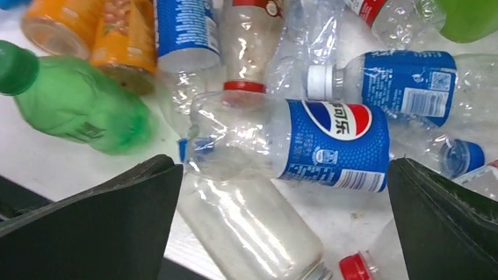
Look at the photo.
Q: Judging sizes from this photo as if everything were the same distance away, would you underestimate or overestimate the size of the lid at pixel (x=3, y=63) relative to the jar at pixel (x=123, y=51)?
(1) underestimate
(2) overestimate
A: 2
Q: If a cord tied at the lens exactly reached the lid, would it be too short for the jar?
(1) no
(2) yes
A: 2
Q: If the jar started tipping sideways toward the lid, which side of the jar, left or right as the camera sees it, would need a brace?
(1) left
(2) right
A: 1
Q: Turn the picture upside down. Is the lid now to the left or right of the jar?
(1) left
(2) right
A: 2
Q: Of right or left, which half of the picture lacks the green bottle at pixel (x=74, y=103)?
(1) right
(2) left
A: 1
